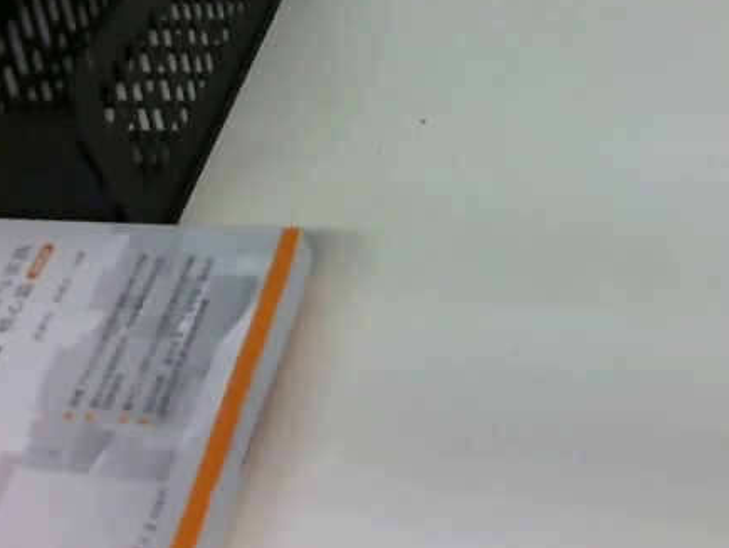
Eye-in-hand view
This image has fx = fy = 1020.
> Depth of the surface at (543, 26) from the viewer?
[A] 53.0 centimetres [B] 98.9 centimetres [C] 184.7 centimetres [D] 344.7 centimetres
[A]
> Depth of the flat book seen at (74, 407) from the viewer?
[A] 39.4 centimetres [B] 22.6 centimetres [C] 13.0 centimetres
[A]
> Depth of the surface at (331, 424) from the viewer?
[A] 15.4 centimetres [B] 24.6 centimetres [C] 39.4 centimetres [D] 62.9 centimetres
[C]
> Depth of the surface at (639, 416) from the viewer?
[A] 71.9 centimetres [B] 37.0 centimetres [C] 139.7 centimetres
[B]
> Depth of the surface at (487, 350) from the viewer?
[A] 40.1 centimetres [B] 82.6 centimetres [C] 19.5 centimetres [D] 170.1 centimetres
[A]
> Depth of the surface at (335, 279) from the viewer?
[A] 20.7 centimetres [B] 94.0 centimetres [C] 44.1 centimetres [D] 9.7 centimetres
[C]
